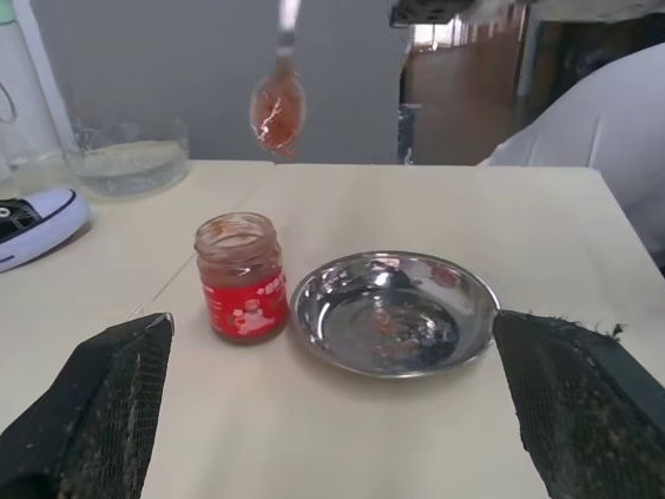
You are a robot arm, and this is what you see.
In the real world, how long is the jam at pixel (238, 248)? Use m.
~0.090 meters
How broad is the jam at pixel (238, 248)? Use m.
~0.054 meters
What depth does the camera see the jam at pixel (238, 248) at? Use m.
~0.299 meters
